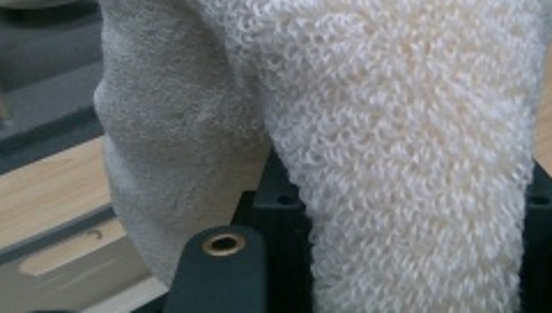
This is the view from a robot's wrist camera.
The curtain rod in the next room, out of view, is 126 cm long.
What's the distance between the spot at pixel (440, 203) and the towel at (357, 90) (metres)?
Around 0.019 meters.

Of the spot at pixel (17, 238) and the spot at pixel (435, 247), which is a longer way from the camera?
The spot at pixel (17, 238) is the more distant one.

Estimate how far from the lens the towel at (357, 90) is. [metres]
0.067 meters.

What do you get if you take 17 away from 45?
28

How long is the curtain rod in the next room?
The curtain rod is 126 cm long.

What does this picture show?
It shows a close-up of a pale, looped terry fabric draped over black gripper parts, with light wood-coloured and grey surfaces behind it.

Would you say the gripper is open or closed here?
Can't tell; fabric hides it

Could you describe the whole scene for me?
A cream-white terry cloth with a loopy texture fills much of the view, hanging in front of and around black gripper parts. One black part has a hole with a brass-coloured ring. Behind it on the left are light wood-coloured and grey surfaces, slightly blurred.

